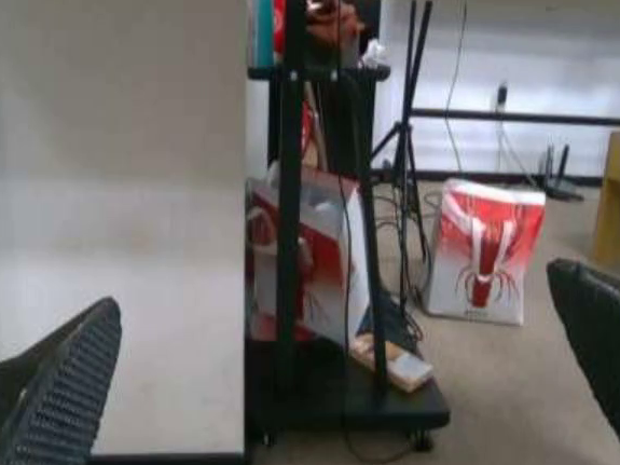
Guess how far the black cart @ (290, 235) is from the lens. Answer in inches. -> Roughly 39.2 in from the viewpoint.
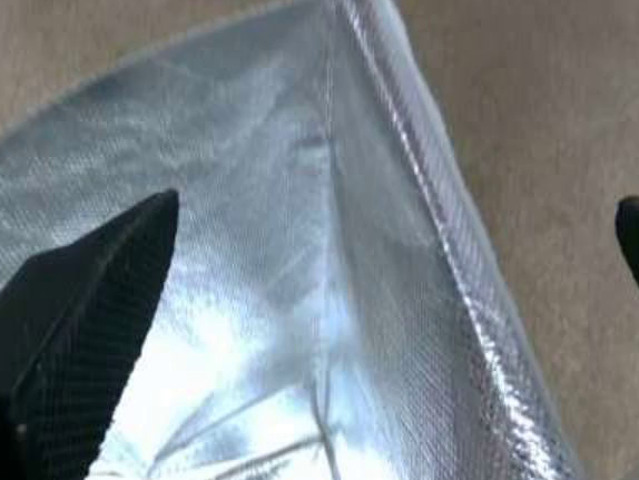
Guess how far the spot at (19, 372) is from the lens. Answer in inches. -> Roughly 2.8 in from the viewpoint.
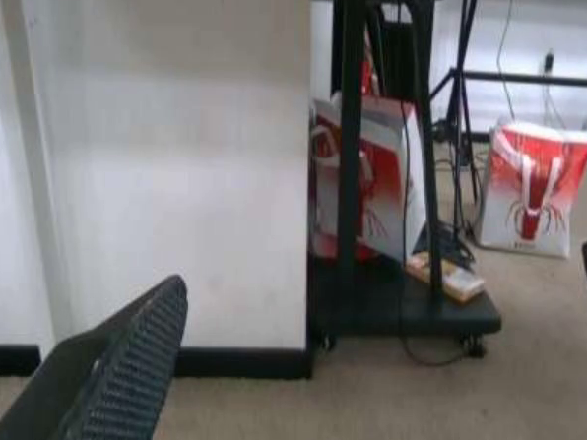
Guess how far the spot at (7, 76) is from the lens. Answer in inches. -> Roughly 29.7 in from the viewpoint.
